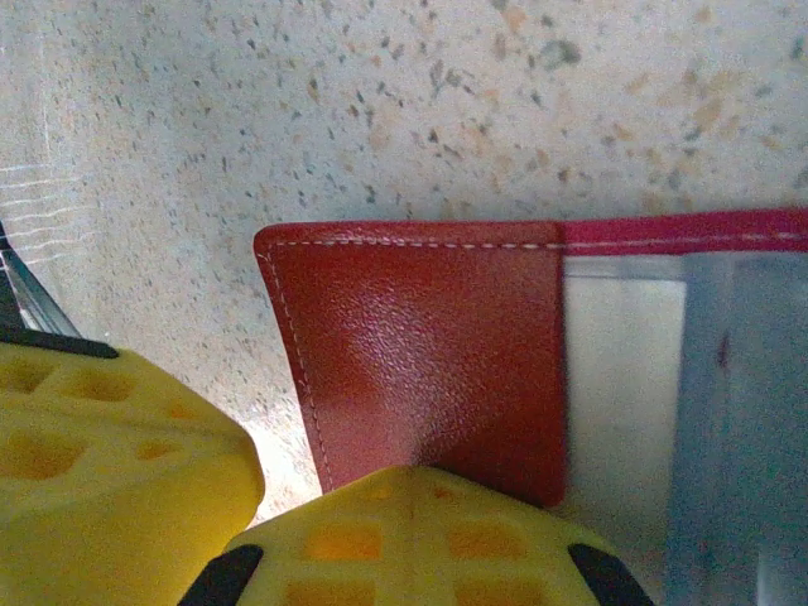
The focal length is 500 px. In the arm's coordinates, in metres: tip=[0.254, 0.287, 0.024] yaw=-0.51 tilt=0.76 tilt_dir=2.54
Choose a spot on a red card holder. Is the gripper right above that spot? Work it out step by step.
Red card holder: at (422, 333)
Going straight down, the gripper lands at: (464, 451)
Offset right in the image ~ -0.001 m
Offset up in the image ~ 0.031 m
Image right, in the arm's axes = (cos(yaw), sin(yaw)) = (cos(-0.51), sin(-0.51)) = (0.873, -0.488)
Image up, in the arm's axes = (-sin(yaw), cos(yaw)) = (0.488, 0.873)
Move = offset right * image right + offset up * image up = -0.001 * (0.873, -0.488) + 0.031 * (0.488, 0.873) = (0.014, 0.028) m
Target = tip + move = (0.254, 0.287) + (0.014, 0.028) = (0.268, 0.315) m
Distance to move = sqrt(0.014**2 + 0.028**2) = 0.031 m
Lined up (within 0.02 m)? 0.031 >= 0.02, so no
